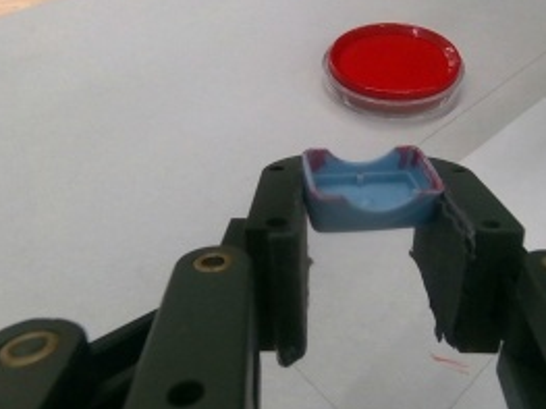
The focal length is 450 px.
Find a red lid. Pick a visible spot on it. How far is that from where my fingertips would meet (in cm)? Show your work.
Where the fingertips would meet: pixel (352, 219), depth ≈ 10.8 cm
Red lid: pixel (395, 61), depth ≈ 25.9 cm
Forward = object depth - fingertip depth = 25.9 - 10.8 = 15.1 cm
Right of the fingertips ≈ 3.2 cm
Down from the fingertips ≈ -9.8 cm
Distance = √(forward² + right² + down²) = √(15.1² + 3.2² + (-9.8)²) = 18.3 cm
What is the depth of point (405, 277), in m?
0.182
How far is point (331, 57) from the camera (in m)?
0.254
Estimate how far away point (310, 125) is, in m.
0.242
